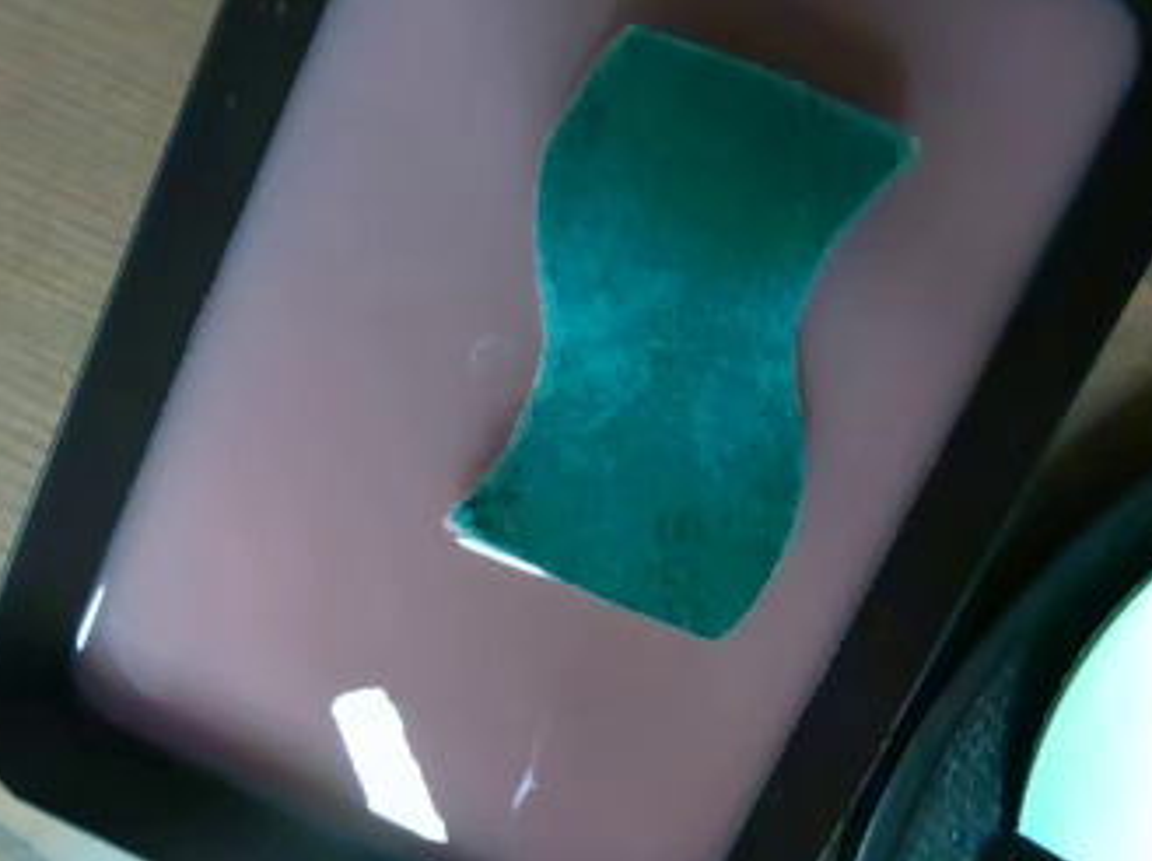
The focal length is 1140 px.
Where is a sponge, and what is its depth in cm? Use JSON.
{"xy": [716, 169], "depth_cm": 23.2}
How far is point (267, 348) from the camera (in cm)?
27.8
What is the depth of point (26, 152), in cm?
28.1
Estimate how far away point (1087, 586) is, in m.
0.25
